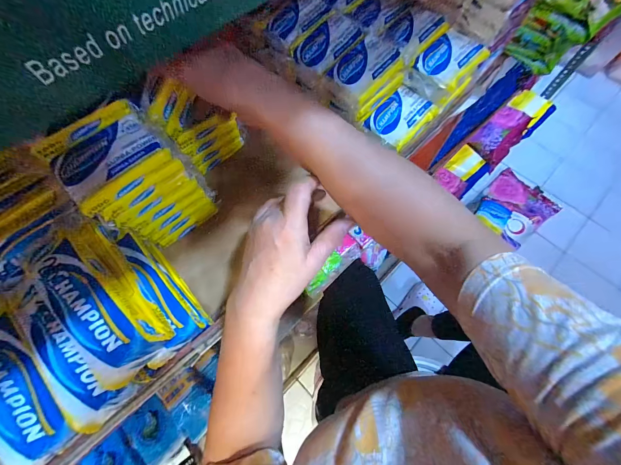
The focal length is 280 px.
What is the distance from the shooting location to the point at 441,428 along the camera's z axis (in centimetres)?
22.1

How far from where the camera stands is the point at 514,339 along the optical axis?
0.175 m

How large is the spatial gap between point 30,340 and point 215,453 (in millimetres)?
192

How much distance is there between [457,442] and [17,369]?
0.359 m

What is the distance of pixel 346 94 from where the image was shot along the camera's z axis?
1.091 ft

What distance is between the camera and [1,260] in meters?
0.254

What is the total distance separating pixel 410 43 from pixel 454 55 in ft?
0.183

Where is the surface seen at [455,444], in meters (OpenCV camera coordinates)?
(0.105, 0.154, 0.203)

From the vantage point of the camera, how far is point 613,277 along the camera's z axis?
44.90 inches

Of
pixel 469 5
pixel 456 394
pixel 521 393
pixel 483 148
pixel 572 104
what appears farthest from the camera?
pixel 572 104

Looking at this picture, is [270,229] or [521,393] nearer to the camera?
[521,393]

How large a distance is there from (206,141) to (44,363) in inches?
10.78

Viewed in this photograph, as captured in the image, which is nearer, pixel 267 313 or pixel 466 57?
pixel 267 313

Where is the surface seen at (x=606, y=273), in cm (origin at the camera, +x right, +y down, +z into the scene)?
(123.4, 17.0, 117.3)

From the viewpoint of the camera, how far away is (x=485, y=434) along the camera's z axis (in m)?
0.205

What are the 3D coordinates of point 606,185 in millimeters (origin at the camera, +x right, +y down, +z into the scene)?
(1255, -200, 1190)

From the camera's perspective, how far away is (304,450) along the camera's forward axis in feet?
0.916

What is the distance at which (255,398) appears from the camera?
0.916 ft

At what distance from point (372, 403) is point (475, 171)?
3.334 ft

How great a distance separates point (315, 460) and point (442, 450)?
0.373 feet

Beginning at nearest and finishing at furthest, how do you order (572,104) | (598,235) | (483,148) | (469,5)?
1. (469,5)
2. (483,148)
3. (598,235)
4. (572,104)

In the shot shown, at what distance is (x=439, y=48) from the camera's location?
13.65 inches

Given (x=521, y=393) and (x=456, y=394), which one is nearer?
(x=521, y=393)
